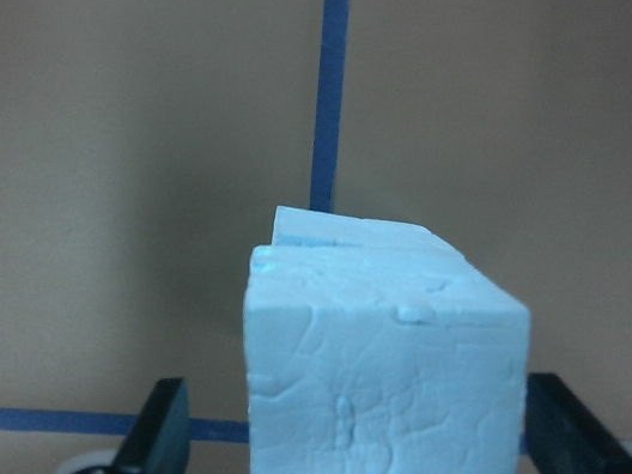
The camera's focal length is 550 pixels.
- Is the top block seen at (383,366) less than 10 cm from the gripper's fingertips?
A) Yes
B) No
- A
